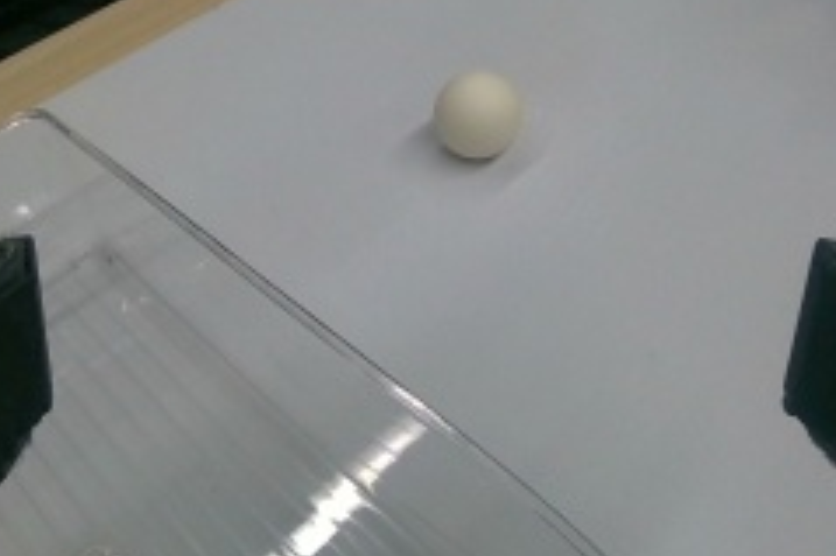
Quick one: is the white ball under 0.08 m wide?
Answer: yes
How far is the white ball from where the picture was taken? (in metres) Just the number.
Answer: 0.34
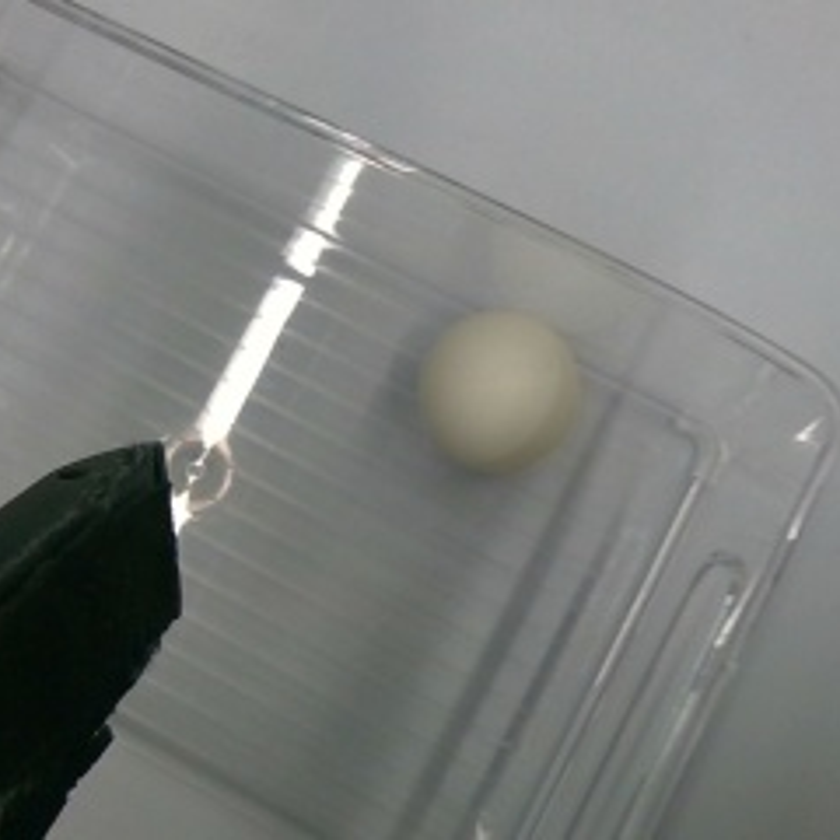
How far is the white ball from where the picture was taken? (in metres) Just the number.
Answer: 0.18
